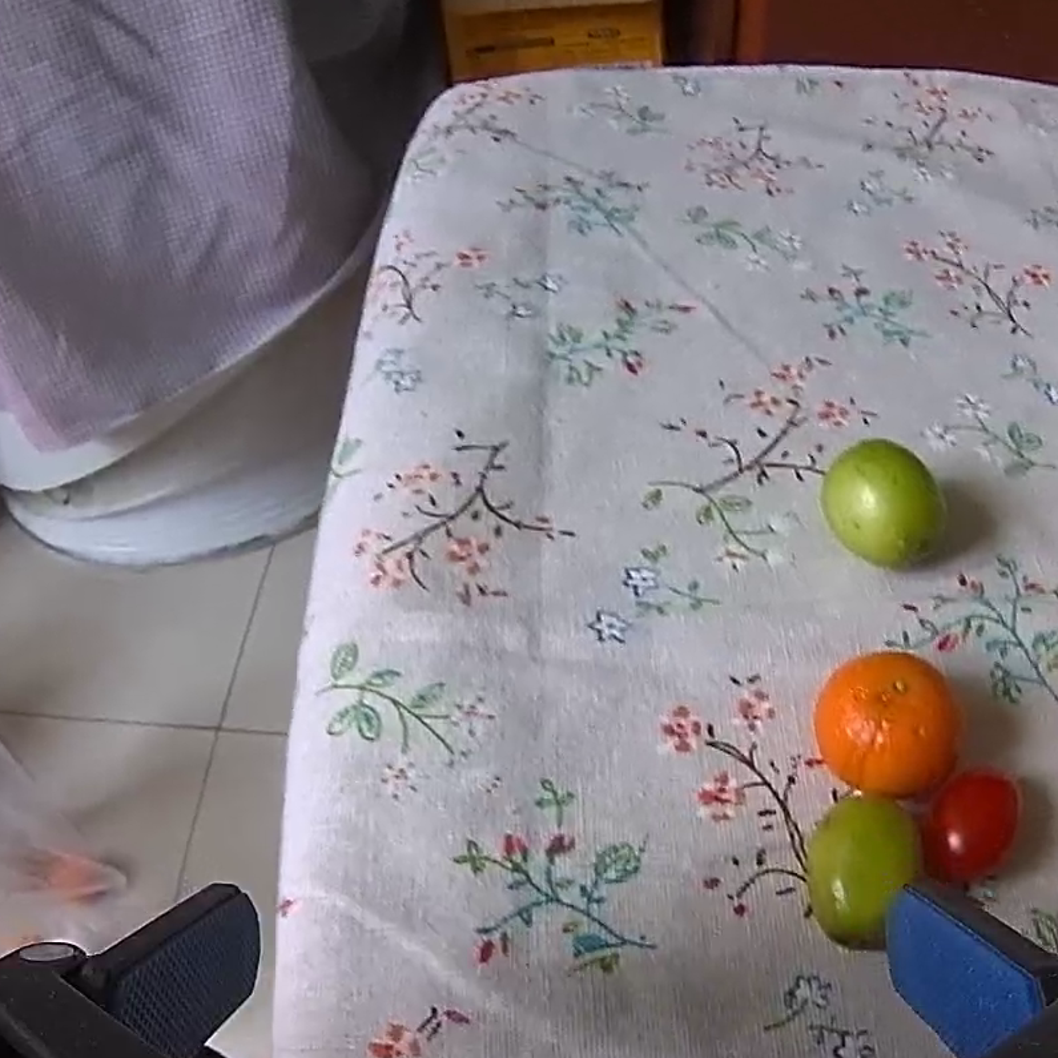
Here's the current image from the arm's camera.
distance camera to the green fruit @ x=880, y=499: 9in
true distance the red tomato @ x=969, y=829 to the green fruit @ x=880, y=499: 3in
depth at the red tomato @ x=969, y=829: 8in
